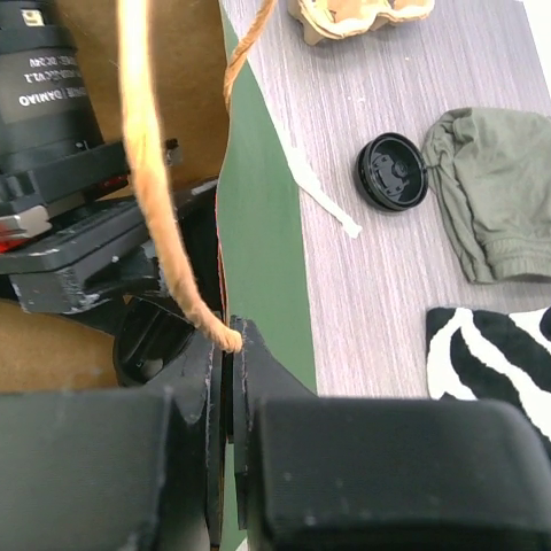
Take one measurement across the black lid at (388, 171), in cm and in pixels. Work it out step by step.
Physical span ≈ 9.1 cm
Edges: (364, 147), (419, 202)
Span in pixels = √((419 - 364)² + (202 - 147)²) = 78 px
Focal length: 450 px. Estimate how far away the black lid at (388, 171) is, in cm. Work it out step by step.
Distance from the camera = focal length × physical span / span in pixels = 450 × 9.1 / 78 = 52.5 cm
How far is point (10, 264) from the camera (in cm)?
11.5
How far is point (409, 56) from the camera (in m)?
0.61
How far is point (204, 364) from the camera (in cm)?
10.1
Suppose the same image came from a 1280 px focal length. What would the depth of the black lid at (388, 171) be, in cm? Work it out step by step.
Distance from the camera = focal length × physical span / span in pixels = 1280 × 9.1 / 78 = 149.3 cm
